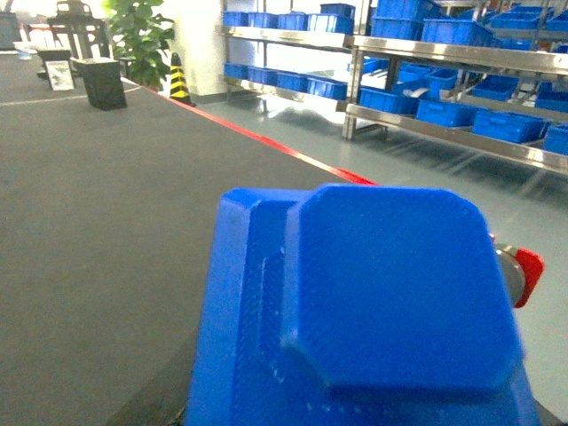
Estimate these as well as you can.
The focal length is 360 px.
1. I need to know if the point at (60,237) is closer than 40cm to the camera. Answer yes or no.
No.
2. Give a pixel on the black box, and its distance along the optical axis in cm.
(101,82), 106cm
3. Locate the dark belt and estimate the distance from the camera (cm).
(106,205), 58cm
